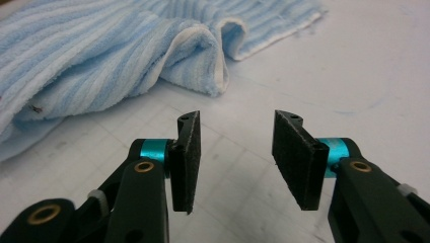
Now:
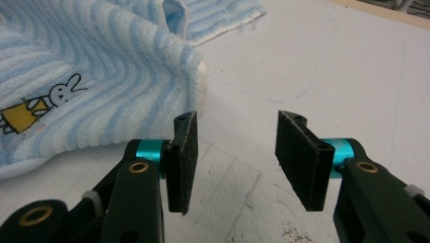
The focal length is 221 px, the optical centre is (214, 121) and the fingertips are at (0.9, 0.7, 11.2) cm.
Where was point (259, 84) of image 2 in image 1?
[322, 93]
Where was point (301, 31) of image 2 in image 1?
[371, 31]
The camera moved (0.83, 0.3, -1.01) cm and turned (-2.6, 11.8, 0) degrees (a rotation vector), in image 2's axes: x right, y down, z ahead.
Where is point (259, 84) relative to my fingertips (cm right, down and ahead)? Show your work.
Same point in image 1: (322, 93)
Lens distortion: small
Corrected for the turn = (322, 93) rotated by (2.6, -11.8, 0) degrees = (271, 85)
Disparity in x = 271 - 259 = 12 px
Pixels from centre = 271 - 214 = 57 px
Depth = (focal length * move right - pixels from centre * move ahead) / disparity = (221 * 0.83 - 57 * (-1.01)) / 12 = (183.43 - (-57.57)) / 12 = 241 / 12 = 20.1 cm
Right of the camera = (x - centre x) * depth / focal length = (259 - 214) * 20.1 / 221 = 4.1 cm
Down from the camera = (y - centre y) * depth / focal length = (84 - 121) * 20.1 / 221 = -3.4 cm
Offset = (right, down, depth) - fingertips = (4.1, -3.4, 20.1) - (0.9, 0.7, 11.2) = (3.2, -4.1, 8.9) cm
Between the fingers? no
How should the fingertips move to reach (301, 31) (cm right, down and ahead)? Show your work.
Same point in image 1: (371, 31)
Lens distortion: small
Corrected for the turn = (371, 31) rotated by (2.6, -11.8, 0) degrees = (313, 30)
Disparity in x = 313 - 301 = 12 px
Pixels from centre = 313 - 214 = 99 px
Depth = (focal length * move right - pixels from centre * move ahead) / disparity = (221 * 0.83 - 99 * (-1.01)) / 12 = (183.43 - (-99.99)) / 12 = 283.42 / 12 = 23.6 cm
Right of the camera = (x - centre x) * depth / focal length = (301 - 214) * 23.6 / 221 = 9.3 cm
Down from the camera = (y - centre y) * depth / focal length = (31 - 121) * 23.6 / 221 = -9.6 cm
Offset = (right, down, depth) - fingertips = (9.3, -9.6, 23.6) - (0.9, 0.7, 11.2) = (8.4, -10.3, 12.4) cm
Between the fingers? no
